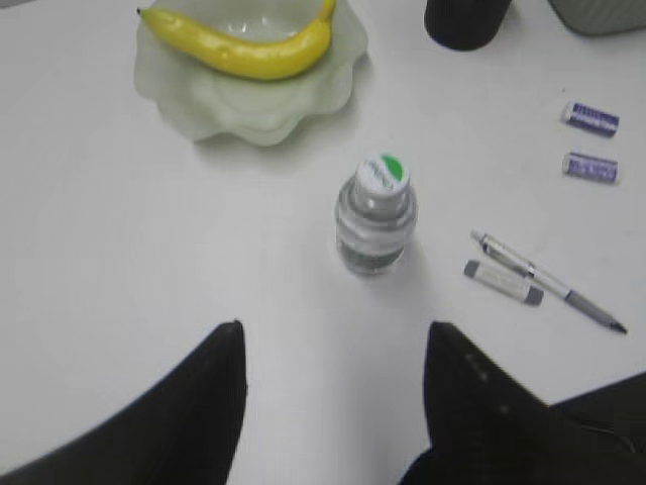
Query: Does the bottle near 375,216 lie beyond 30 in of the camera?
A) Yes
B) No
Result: B
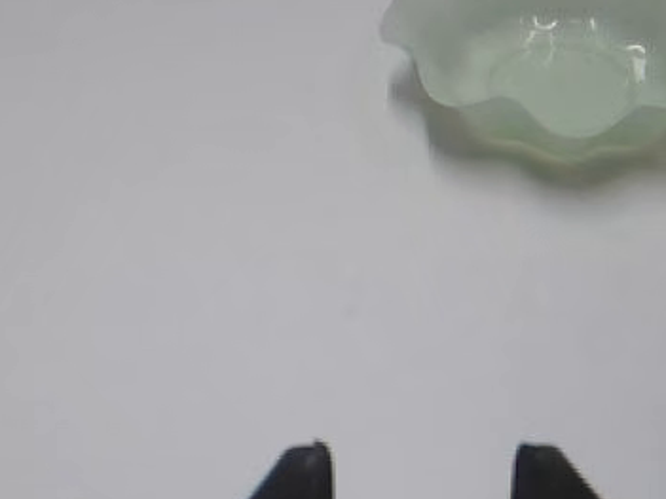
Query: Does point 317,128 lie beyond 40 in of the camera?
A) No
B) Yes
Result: A
